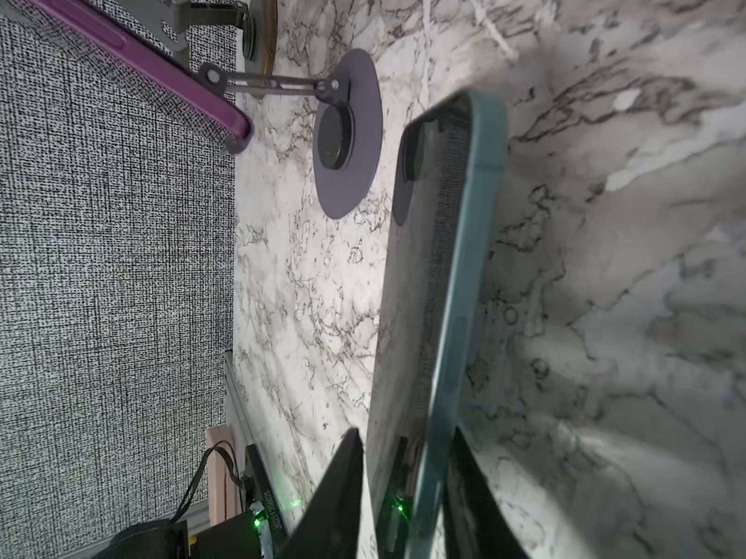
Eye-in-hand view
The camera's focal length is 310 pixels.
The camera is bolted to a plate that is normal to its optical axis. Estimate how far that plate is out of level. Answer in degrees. 58 degrees
